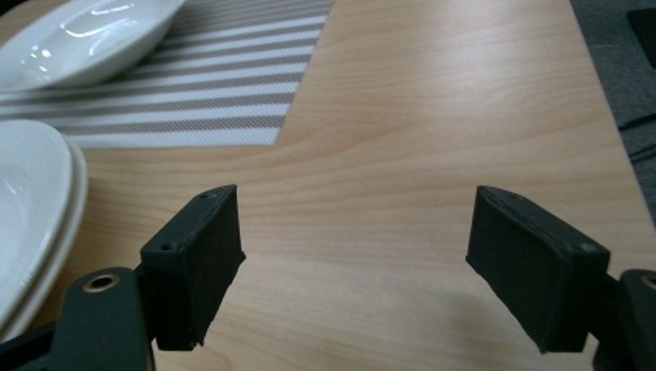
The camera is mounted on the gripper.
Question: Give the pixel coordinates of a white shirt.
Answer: Not in frame

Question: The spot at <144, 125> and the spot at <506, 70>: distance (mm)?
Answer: Approximately 250mm

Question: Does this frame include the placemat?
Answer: Yes

